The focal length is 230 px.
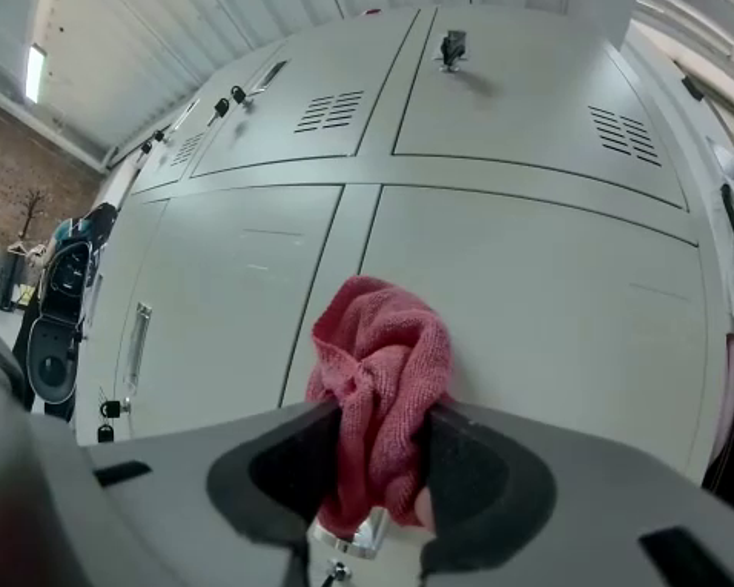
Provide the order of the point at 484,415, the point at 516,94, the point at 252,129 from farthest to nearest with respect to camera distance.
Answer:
the point at 252,129 → the point at 516,94 → the point at 484,415

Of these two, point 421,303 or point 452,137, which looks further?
point 452,137

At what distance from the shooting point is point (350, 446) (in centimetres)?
8.5

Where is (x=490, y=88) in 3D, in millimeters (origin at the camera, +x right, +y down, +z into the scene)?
(114, -194, 156)

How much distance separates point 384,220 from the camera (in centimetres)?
15.2

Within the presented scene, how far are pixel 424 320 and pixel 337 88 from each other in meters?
0.284

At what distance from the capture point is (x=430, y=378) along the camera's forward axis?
87 mm

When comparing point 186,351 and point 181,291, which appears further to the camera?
point 181,291

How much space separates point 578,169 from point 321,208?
0.197 meters

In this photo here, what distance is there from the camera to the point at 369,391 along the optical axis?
0.086m

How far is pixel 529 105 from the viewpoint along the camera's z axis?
0.141 m

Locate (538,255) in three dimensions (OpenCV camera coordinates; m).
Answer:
(0.101, -0.022, 0.116)

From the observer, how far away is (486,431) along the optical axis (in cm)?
6.1

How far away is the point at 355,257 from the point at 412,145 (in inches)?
4.09

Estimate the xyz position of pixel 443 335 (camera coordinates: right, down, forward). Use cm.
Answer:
(3.2, 1.8, 9.5)

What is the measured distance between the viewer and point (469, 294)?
0.408 ft

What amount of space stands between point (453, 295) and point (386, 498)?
108 millimetres

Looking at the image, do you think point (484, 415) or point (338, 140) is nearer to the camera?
point (484, 415)

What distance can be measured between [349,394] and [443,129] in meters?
0.199

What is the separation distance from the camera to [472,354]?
116 millimetres

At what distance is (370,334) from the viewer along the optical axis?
10.8cm

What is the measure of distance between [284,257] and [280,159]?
0.376 feet

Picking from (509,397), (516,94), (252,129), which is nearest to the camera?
(509,397)
